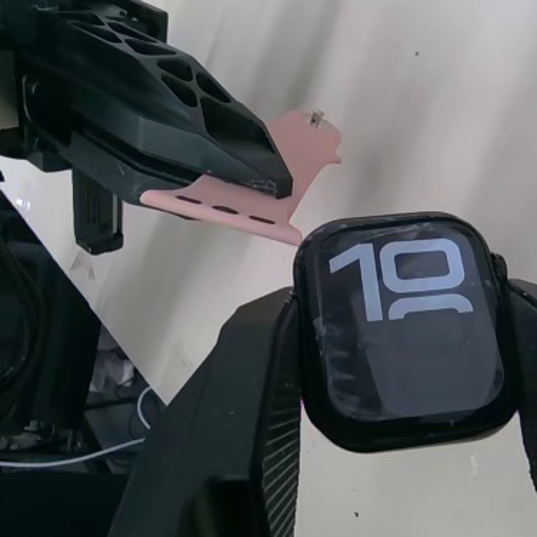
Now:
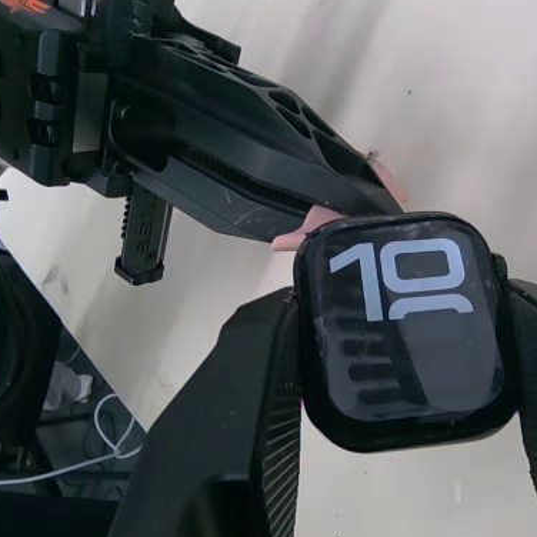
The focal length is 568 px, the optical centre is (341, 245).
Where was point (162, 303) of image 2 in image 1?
[166, 280]
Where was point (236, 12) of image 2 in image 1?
out of view
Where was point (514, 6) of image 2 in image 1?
out of view
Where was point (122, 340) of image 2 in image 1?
[132, 317]
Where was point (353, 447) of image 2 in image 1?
on the gripper
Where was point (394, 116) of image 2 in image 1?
[372, 79]
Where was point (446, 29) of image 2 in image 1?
out of view
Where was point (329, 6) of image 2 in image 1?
out of view
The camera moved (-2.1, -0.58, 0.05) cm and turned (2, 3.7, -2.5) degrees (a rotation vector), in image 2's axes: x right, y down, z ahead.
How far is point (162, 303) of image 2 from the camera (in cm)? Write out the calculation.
Same point in image 1: (166, 280)
Lens distortion: small
With the camera's turn undone = (166, 280) rotated by (-2, -3.7, 2.5) degrees = (123, 292)
Disparity in x = 123 - 162 = -39 px
Pixels from centre = 123 - 341 = -218 px
Depth = (focal length * move right - pixels from centre * move ahead) / disparity = (568 * (-2.1) - (-218) * 0.05) / (-39) = (-1192.8 - (-10.9)) / (-39) = -1181.9 / (-39) = 30.3 cm
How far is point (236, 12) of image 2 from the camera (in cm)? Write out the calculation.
Same point in image 1: out of view, so can't triangulate
Estimated depth: about 32.0 cm
